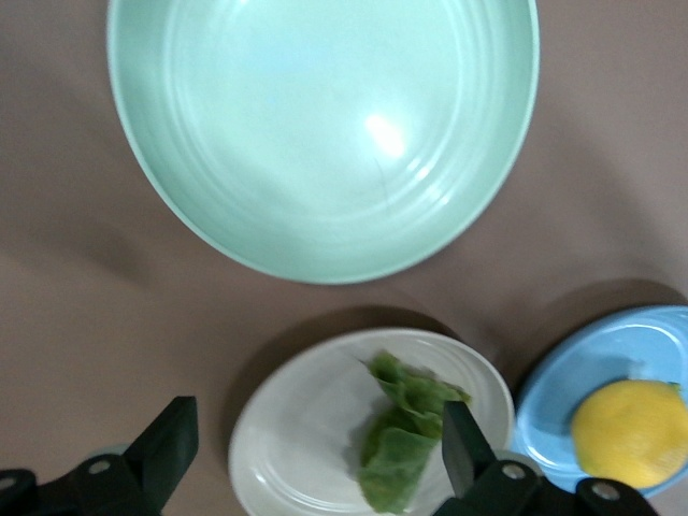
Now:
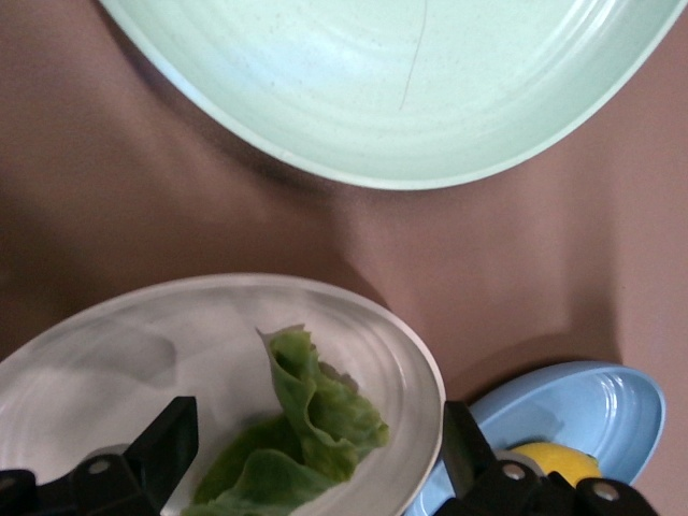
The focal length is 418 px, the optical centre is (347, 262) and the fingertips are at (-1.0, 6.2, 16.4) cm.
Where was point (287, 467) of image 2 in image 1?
[405, 436]
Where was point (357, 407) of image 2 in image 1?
[438, 390]
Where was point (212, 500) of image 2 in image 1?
[368, 464]
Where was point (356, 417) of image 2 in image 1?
[439, 396]
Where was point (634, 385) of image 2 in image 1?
[687, 317]
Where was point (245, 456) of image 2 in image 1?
[378, 434]
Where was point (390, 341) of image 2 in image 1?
[448, 346]
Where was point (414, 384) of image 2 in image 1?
[474, 366]
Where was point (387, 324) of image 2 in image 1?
[439, 340]
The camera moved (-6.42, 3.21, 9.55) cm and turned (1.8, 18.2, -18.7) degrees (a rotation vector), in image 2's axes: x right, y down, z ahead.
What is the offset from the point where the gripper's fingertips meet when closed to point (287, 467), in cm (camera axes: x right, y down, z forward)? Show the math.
Same point in image 1: (405, 436)
Lens distortion: small
Corrected for the turn = (405, 436) rotated by (-1.8, -18.2, 18.7) degrees = (209, 444)
Parallax in x = 209 − 287 = -78 px
Pixels from centre = 209 − 347 = -138 px
Depth = (focal length × move right − pixels from centre × move ahead) ÷ parallax = (418 × (-6.42) − (-138) × 9.55) ÷ (-78) = (-2683.56 − (-1317.9)) ÷ (-78) = -1365.66 ÷ (-78) = 17.5 cm
Right of the camera = (x − centre x) × depth ÷ focal length = (287 − 347) × 17.5 ÷ 418 = -2.5 cm
Down from the camera = (y − centre y) × depth ÷ focal length = (467 − 262) × 17.5 ÷ 418 = 8.6 cm
From the fingertips = (right, down, depth) − fingertips = (-2.5, 8.6, 17.5) − (-1.0, 6.2, 16.4) = (-1.5, 2.4, 1.1) cm
Would the fingertips close on that exact spot? no
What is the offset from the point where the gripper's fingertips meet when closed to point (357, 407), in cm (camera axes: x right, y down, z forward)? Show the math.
Same point in image 1: (438, 390)
Lens distortion: small
Corrected for the turn = (438, 390) rotated by (-1.8, -18.2, 18.7) degrees = (258, 405)
Parallax in x = 258 − 357 = -99 px
Pixels from centre = 258 − 347 = -89 px
Depth = (focal length × move right − pixels from centre × move ahead) ÷ parallax = (418 × (-6.42) − (-89) × 9.55) ÷ (-99) = (-2683.56 − (-849.95)) ÷ (-99) = -1833.61 ÷ (-99) = 18.5 cm
Right of the camera = (x − centre x) × depth ÷ focal length = (357 − 347) × 18.5 ÷ 418 = 0.4 cm
Down from the camera = (y − centre y) × depth ÷ focal length = (407 − 262) × 18.5 ÷ 418 = 6.4 cm
From the fingertips = (right, down, depth) − fingertips = (0.4, 6.4, 18.5) − (-1.0, 6.2, 16.4) = (1.4, 0.2, 2.1) cm
Would the fingertips close on that exact spot? no
